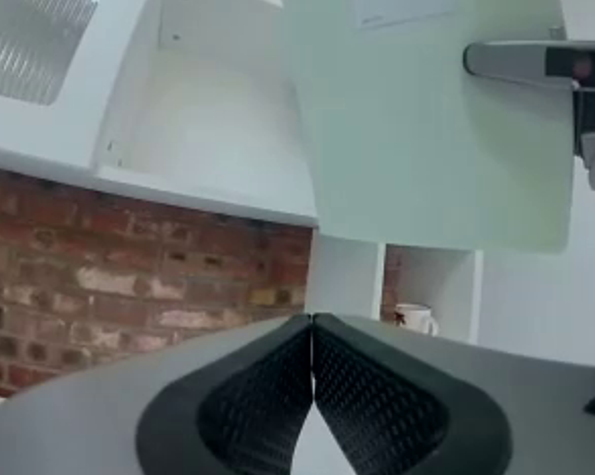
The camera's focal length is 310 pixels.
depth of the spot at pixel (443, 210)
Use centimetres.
Around 25.5 cm.
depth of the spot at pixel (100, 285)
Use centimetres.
Around 57.9 cm.
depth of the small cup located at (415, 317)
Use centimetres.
Around 62.2 cm.
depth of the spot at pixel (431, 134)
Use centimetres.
Around 23.4 cm.
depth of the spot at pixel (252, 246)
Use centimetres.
Around 71.6 cm.
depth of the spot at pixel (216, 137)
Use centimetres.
Around 60.2 cm.
